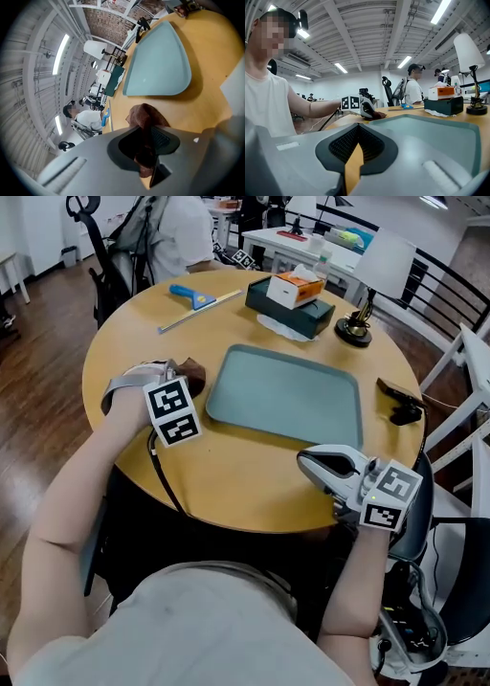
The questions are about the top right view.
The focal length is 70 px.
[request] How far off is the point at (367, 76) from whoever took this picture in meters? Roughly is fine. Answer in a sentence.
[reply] From the viewpoint of this photo, the point at (367, 76) is 4.3 meters away.
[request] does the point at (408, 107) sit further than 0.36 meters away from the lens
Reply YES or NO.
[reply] YES
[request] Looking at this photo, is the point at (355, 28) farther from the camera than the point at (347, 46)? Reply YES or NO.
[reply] NO
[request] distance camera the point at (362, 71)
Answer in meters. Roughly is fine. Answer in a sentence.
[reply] The point at (362, 71) appears at a camera distance of 4.3 meters.
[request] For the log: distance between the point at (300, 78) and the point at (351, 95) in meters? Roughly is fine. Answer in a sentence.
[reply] Going straight from the point at (300, 78) to the point at (351, 95) covers 6.3 meters.
